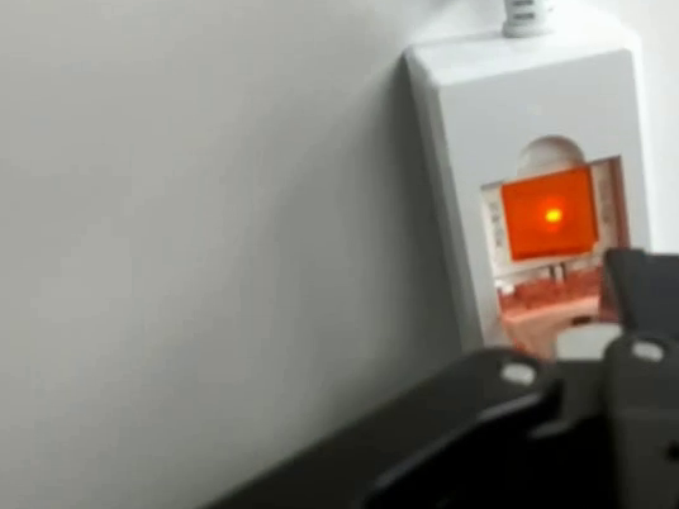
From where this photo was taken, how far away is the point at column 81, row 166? 23.5 centimeters
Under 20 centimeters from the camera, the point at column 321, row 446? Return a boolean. True
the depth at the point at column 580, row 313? 21.2 centimeters
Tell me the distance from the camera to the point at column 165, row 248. 24.5 centimeters
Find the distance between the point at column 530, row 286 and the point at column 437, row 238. 3.7 centimeters
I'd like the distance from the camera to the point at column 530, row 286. 21.8 centimeters
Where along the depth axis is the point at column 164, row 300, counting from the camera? 25.1 centimeters
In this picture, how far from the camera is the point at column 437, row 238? 24.7 centimeters
